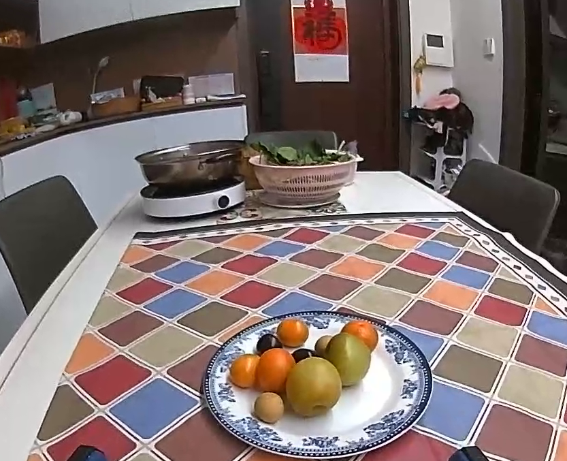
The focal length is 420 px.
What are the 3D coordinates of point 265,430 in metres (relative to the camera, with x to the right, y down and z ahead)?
(-0.014, 0.161, 0.313)

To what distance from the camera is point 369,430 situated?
0.998 ft

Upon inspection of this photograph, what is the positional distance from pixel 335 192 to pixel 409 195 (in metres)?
0.237

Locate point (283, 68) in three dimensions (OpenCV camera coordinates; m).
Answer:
(0.002, -0.987, 2.401)

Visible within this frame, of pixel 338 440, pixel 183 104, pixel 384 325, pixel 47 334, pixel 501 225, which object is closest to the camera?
pixel 338 440

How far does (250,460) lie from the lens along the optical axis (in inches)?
11.50

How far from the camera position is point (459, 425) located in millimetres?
312

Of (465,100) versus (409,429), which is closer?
(409,429)

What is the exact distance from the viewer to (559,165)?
188.9cm

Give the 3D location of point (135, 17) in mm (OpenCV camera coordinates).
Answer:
(-684, -1074, 1763)

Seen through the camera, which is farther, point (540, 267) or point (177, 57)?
point (177, 57)

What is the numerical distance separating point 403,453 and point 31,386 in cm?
39.7

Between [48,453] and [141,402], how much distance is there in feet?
0.350

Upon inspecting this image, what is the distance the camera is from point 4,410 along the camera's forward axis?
346 millimetres

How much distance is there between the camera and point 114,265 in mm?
696

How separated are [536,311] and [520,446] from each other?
0.269 meters

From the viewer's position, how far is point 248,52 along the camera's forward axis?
2.163 metres

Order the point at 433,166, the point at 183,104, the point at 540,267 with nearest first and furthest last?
the point at 540,267, the point at 183,104, the point at 433,166

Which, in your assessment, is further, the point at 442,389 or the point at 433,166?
the point at 433,166

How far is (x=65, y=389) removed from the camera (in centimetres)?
38.0

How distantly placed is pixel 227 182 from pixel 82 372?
1.973 feet

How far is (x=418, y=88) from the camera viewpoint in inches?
92.38

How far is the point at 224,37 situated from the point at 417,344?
2119 mm
